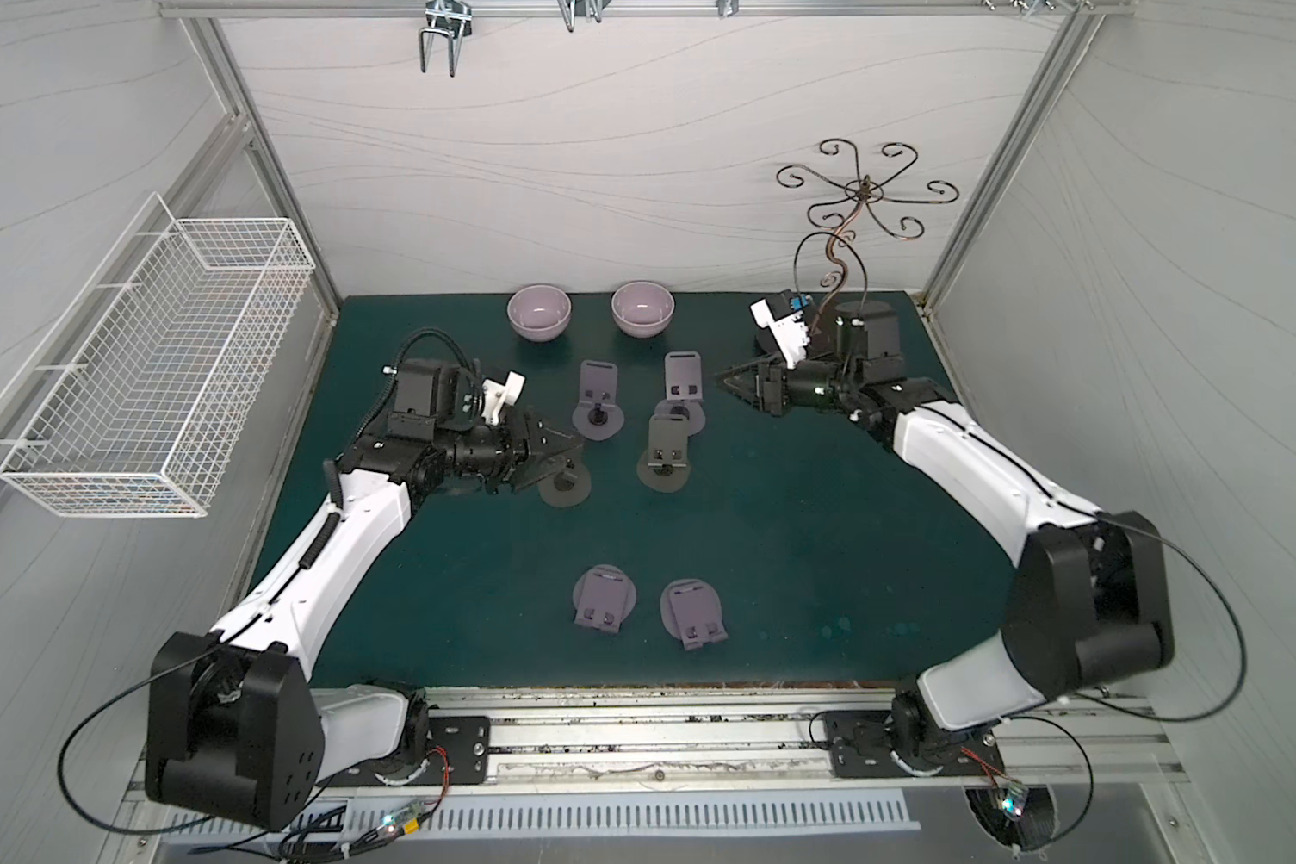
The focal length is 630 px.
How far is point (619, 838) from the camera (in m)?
0.701
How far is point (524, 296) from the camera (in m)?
1.162
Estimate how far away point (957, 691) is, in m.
0.610
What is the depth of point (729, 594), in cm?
87.5
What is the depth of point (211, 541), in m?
0.889
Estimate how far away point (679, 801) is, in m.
0.723
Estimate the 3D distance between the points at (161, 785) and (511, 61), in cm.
87.4
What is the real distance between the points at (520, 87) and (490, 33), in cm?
8.5
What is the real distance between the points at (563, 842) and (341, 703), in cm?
33.2
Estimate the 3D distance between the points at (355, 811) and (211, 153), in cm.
85.3
